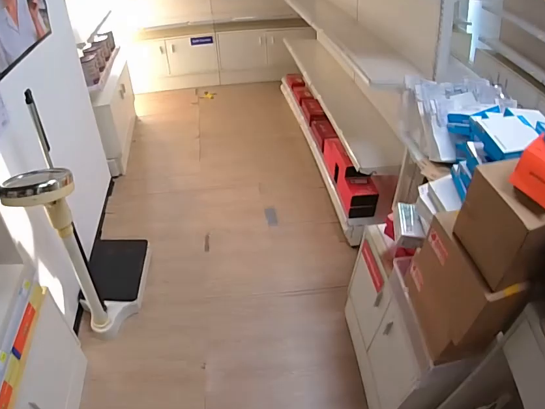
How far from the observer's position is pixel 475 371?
1.004 meters

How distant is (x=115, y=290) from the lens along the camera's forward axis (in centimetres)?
165.1

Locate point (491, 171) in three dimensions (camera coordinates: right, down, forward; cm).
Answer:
(47.3, -6.3, 75.6)

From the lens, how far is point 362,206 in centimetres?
204.9

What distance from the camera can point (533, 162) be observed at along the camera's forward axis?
2.148ft

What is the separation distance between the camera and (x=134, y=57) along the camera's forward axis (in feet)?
10.484

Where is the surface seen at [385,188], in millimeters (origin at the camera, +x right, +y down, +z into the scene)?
(650, -85, 2217)

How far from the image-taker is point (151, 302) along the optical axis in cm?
176.6

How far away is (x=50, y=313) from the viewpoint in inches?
44.34

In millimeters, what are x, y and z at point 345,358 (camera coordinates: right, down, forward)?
(376, 709, 1778)

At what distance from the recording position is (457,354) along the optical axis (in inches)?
35.75

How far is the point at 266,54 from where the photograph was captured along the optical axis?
3.778 m
